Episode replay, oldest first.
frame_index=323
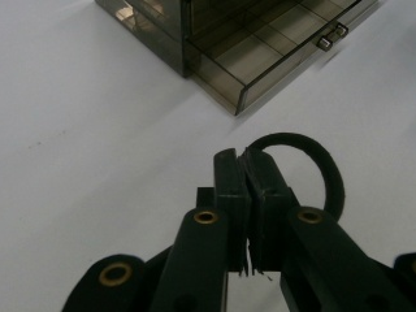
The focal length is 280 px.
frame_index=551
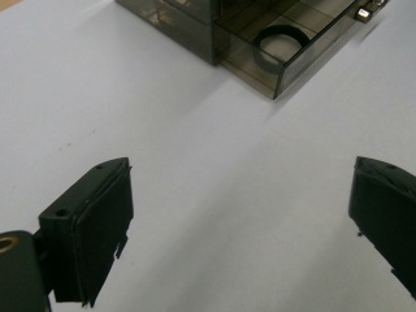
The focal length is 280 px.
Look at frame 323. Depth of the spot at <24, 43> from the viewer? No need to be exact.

roughly 24 cm

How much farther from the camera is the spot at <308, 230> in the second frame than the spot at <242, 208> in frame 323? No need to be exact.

8 cm

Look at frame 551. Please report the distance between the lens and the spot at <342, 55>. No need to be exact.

roughly 22 cm

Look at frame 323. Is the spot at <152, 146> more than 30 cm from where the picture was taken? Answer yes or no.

no

